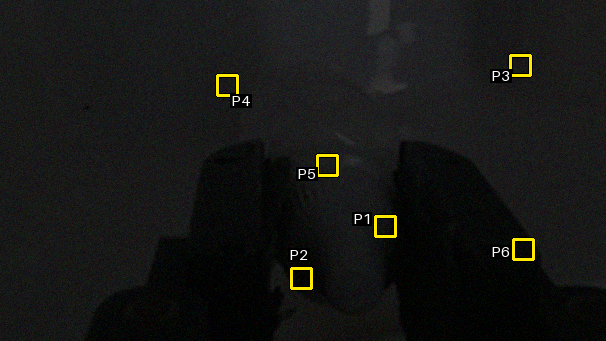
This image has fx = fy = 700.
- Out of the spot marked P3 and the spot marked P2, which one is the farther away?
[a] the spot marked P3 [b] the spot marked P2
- a
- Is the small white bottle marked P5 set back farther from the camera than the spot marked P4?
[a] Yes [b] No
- b
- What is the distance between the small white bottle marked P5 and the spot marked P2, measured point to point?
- 0.019m
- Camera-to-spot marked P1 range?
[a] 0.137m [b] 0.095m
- b
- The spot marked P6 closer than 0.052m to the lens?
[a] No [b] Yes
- a
